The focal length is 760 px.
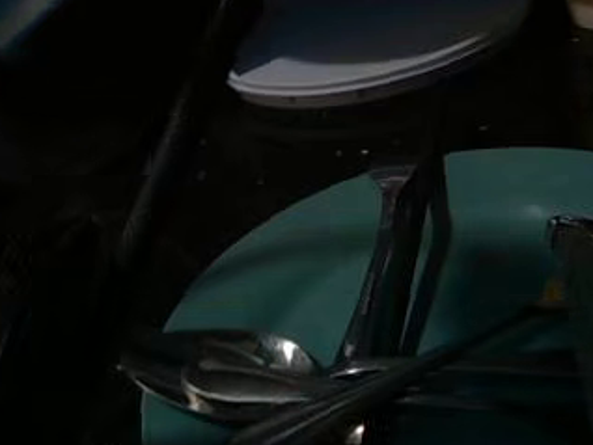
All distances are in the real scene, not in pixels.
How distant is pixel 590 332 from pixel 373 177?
10.11 inches

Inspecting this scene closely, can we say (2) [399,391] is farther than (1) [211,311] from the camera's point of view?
No

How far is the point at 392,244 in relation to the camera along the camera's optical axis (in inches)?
12.50

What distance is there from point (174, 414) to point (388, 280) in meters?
0.10

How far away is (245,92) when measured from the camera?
531 millimetres

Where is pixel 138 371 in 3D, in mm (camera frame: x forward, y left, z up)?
(277, 57, -53)

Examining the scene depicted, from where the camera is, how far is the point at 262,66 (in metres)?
0.54

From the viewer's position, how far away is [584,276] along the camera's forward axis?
3.98 inches

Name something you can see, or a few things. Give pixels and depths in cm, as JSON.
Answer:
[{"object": "cutlery", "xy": [289, 384], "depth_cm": 25.9}]

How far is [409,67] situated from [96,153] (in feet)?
1.15

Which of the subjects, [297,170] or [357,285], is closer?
[357,285]

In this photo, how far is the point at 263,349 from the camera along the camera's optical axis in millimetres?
279

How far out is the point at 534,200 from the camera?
0.32m

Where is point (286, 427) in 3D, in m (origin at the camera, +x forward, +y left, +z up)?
(0.235, 0.003, -0.061)

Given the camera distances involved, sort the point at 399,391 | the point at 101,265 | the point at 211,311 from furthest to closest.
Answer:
1. the point at 211,311
2. the point at 399,391
3. the point at 101,265

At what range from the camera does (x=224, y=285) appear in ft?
1.04

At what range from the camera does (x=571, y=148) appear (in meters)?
0.36

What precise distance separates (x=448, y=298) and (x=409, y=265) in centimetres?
2.5
